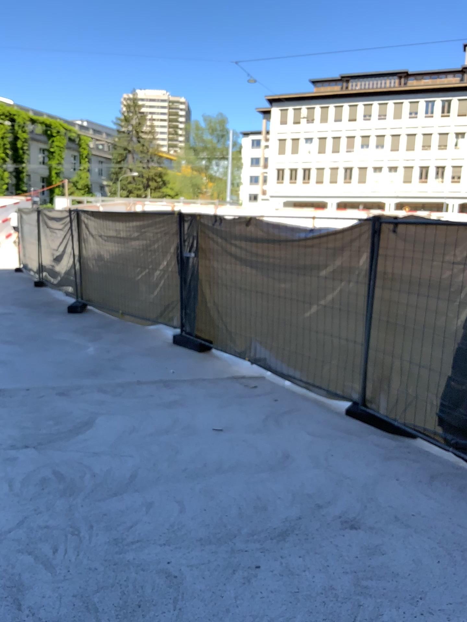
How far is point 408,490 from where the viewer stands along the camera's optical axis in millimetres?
3414

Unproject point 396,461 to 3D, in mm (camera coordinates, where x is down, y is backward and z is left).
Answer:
(1134, -3893, -1203)

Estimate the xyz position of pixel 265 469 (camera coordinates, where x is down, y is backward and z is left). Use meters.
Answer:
(1.12, -3.66, -0.21)

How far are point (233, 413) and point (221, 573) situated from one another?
247 centimetres

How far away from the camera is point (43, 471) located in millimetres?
3488

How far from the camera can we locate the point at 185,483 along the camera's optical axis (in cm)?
338

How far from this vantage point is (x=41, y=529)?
109 inches

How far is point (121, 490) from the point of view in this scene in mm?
3244

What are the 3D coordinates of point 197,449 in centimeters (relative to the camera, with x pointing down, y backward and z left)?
(107, -397, 28)

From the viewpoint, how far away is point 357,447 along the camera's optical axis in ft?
13.6

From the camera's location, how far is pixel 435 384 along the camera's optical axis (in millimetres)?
4449

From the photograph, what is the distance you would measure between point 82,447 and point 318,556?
2.04 m

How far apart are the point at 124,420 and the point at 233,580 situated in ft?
7.83

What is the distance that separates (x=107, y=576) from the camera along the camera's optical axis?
2.41m

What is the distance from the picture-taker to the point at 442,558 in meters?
2.66
